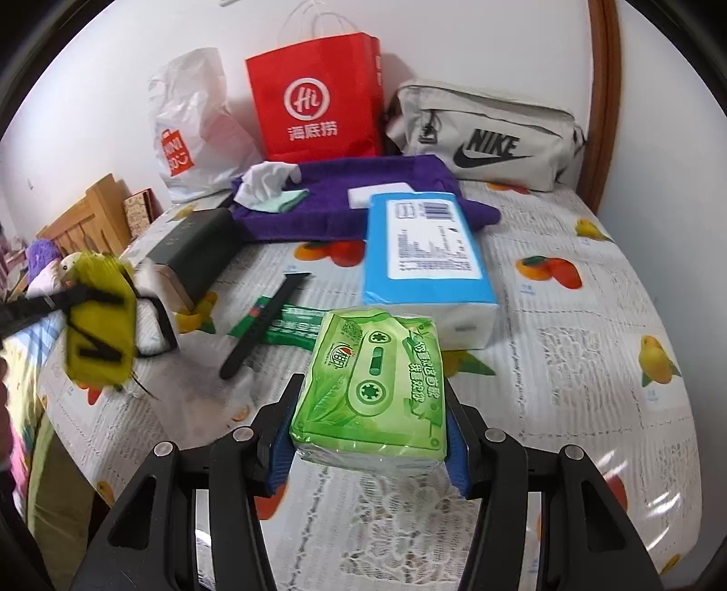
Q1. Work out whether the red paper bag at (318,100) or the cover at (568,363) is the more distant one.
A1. Of the red paper bag at (318,100) and the cover at (568,363), the more remote from the camera is the red paper bag.

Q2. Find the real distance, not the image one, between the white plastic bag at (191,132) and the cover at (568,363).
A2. The segment joining the white plastic bag at (191,132) and the cover at (568,363) has a length of 643mm.

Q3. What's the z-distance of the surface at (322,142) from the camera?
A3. The surface at (322,142) has a depth from the camera of 446mm.

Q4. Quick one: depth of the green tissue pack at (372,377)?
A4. Measured from the camera, the green tissue pack at (372,377) is 97mm away.

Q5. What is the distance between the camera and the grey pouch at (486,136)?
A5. The distance from the camera to the grey pouch at (486,136) is 368mm.

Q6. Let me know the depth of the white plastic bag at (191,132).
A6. The camera is separated from the white plastic bag at (191,132) by 361mm.

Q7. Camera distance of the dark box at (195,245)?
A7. Judging by eye, the dark box at (195,245) is 250mm from the camera.

